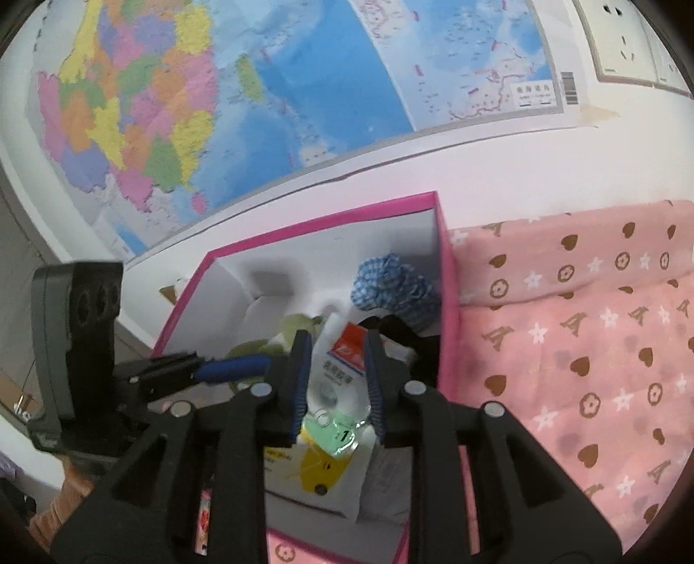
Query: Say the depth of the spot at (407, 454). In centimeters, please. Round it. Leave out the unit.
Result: 16
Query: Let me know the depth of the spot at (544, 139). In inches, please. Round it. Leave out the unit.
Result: 6
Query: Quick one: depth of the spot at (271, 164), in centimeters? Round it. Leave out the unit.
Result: 25
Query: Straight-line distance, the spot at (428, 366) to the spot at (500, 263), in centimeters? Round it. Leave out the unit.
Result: 13
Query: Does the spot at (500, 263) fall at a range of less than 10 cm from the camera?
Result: nope
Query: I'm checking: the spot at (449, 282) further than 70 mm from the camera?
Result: yep
